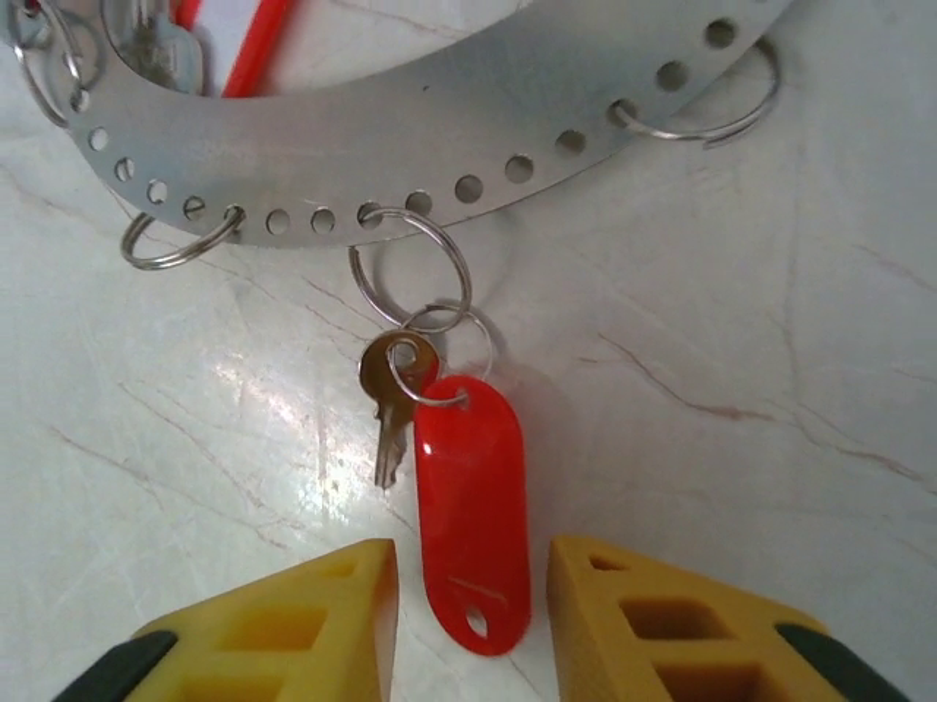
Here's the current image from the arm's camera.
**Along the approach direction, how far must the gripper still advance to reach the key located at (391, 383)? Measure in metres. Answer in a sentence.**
The axial distance from the jaws to the key located at (391, 383) is 0.020 metres.

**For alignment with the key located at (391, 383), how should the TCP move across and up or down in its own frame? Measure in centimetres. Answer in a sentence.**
The alignment correction needed for the key located at (391, 383) in the gripper's frame is 1.4 centimetres to the left and 2.3 centimetres up.

